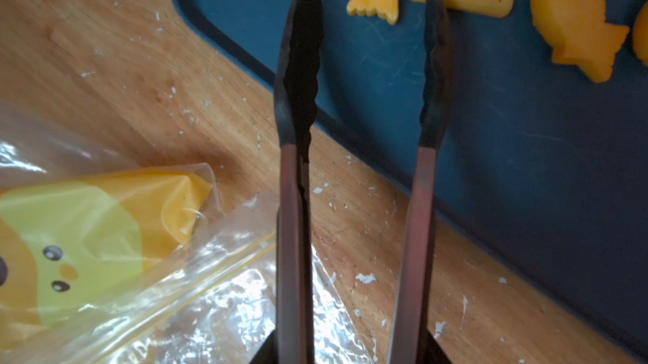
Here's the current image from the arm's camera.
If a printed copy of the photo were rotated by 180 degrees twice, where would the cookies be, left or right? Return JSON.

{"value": "right"}

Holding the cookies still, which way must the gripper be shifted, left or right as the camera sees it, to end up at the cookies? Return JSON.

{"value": "right"}

